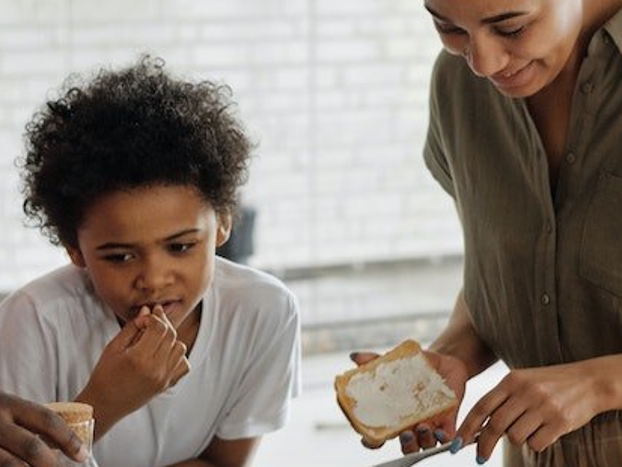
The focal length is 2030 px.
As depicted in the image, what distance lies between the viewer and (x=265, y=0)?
4.03 meters

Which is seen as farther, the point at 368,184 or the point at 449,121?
the point at 368,184

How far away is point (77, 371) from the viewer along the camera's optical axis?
7.46 ft

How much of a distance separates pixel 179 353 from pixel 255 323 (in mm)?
330

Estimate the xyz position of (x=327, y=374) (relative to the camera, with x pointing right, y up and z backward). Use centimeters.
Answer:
(3, -24, -352)

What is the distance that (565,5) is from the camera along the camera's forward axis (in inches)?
79.2

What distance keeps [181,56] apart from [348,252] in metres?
0.59

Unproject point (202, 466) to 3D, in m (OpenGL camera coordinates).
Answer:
(-0.12, -0.26, -2.29)

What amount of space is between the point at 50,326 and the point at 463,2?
627 millimetres

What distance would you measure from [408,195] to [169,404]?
2.06 meters

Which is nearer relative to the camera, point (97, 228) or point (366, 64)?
point (97, 228)

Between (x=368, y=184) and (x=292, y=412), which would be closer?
(x=292, y=412)

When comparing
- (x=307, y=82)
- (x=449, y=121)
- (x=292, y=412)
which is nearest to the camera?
(x=449, y=121)

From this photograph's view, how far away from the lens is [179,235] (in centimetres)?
220

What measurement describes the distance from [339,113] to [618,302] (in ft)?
6.79

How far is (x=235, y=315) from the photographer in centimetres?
234

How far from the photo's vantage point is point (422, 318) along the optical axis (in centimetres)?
363

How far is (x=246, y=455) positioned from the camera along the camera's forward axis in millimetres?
2312

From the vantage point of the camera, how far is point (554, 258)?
2.18m

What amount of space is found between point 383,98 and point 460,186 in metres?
1.90

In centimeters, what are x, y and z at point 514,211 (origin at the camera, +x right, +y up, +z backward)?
(22, 2, -222)

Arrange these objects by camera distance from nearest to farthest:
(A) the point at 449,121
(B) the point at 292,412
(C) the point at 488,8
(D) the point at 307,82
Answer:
(C) the point at 488,8
(A) the point at 449,121
(B) the point at 292,412
(D) the point at 307,82

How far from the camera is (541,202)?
7.17 feet
